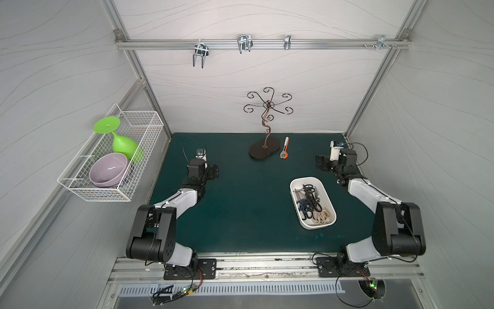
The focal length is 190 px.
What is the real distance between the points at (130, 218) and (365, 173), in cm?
126.3
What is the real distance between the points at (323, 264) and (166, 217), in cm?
65.2
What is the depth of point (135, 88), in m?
0.881
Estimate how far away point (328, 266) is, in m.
0.756
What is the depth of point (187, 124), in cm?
121.0
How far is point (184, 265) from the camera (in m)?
0.622
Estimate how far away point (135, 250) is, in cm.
43.8
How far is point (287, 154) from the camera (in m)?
1.128
